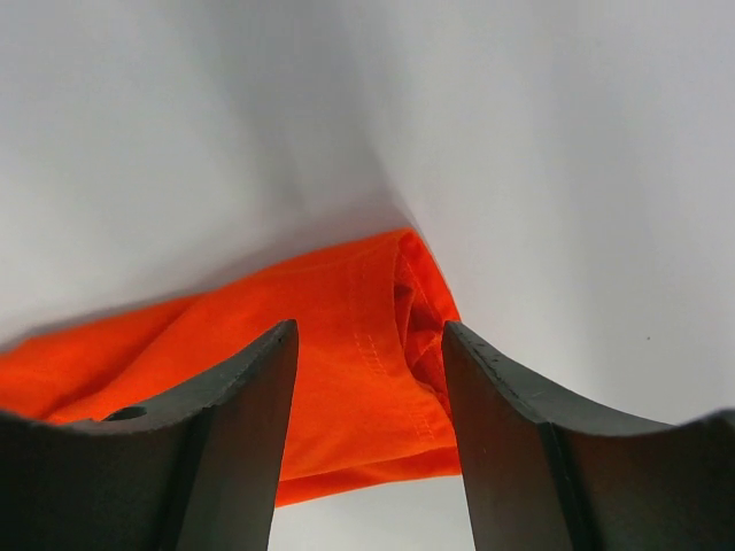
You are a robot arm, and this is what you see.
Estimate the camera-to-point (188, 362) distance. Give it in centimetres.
20.4 cm
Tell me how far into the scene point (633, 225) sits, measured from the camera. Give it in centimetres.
18.6 cm
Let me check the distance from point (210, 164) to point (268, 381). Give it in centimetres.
10.4 cm
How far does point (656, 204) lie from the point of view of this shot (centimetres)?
18.1 cm
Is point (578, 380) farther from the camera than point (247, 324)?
yes
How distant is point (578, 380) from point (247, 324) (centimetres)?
16.7 cm
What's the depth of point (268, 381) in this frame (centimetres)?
10.7 cm
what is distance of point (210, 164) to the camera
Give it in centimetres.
17.5 cm
